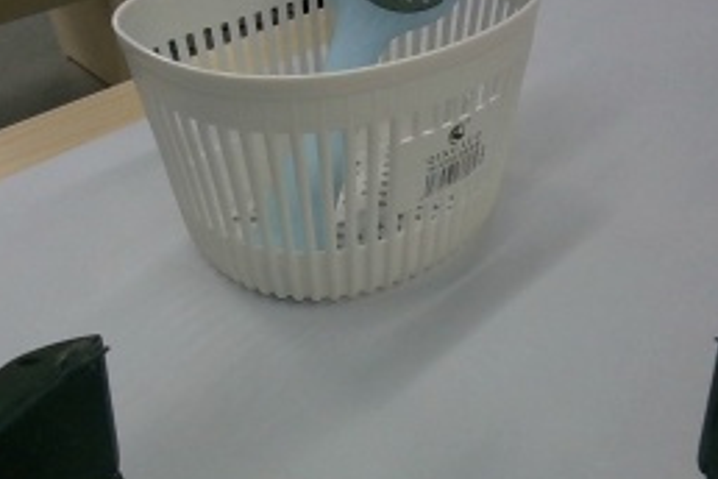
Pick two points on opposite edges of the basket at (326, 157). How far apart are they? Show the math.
Real span ≈ 13.4 cm
Edges: (157, 139), (510, 139)
Span in pixels = 510 - 157 = 353 px
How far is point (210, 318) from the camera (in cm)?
25.2
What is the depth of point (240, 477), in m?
0.202
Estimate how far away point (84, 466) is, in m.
0.079
